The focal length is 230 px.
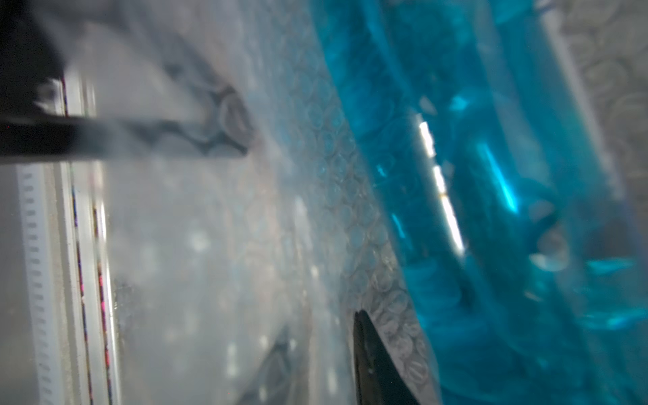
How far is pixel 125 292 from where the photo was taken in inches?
6.81

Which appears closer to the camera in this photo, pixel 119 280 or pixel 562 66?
pixel 562 66

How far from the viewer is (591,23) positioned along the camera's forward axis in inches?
2.65

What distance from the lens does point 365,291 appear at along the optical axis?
110 mm

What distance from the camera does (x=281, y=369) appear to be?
6.5cm

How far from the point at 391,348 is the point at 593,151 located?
0.098 meters

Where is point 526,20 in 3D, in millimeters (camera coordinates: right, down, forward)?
(65, -53, 72)

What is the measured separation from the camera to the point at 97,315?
7.36 inches

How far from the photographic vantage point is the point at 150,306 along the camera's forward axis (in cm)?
16.5

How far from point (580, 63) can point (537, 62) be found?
0.011m

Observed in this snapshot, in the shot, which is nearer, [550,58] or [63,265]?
[550,58]

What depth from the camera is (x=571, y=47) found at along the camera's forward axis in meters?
0.069

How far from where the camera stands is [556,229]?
0.074m

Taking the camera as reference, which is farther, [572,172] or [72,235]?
[72,235]

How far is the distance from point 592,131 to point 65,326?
0.364m

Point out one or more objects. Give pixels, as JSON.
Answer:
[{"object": "film", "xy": [491, 209]}]

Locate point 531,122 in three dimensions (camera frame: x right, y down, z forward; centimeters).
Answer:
(6.8, -2.3, 7.4)

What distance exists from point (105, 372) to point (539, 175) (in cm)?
30.7
